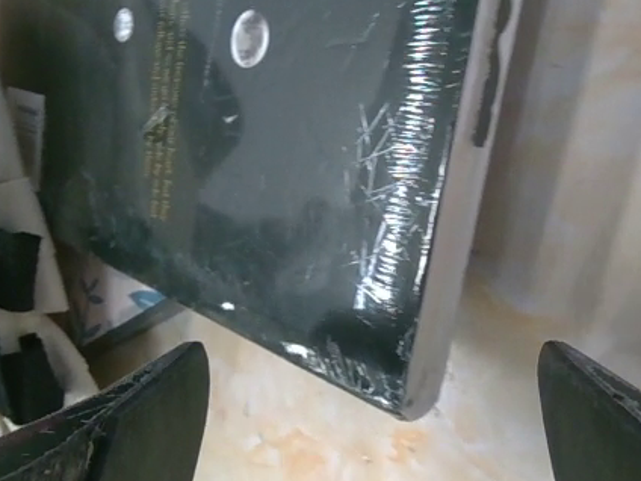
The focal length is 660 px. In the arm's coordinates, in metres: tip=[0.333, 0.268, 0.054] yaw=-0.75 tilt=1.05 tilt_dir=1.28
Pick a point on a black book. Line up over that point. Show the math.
Black book: pixel (251, 41)
Spot straight below the gripper: (374, 356)
Error right in the image: about -0.032 m
Error up in the image: about 0.077 m
Image right, in the arm's axes = (cos(yaw), sin(yaw)) = (cos(-0.75), sin(-0.75)) = (0.732, -0.682)
Image up, in the arm's axes = (-sin(yaw), cos(yaw)) = (0.682, 0.732)
Move = error right * image right + error up * image up = -0.032 * (0.732, -0.682) + 0.077 * (0.682, 0.732) = (0.029, 0.078) m
Target = tip + move = (0.333, 0.268) + (0.029, 0.078) = (0.362, 0.346) m
Length of the move = sqrt(0.029^2 + 0.078^2) = 0.083 m
Lined up before moving (within 0.02 m)? 0.083 >= 0.02, so no
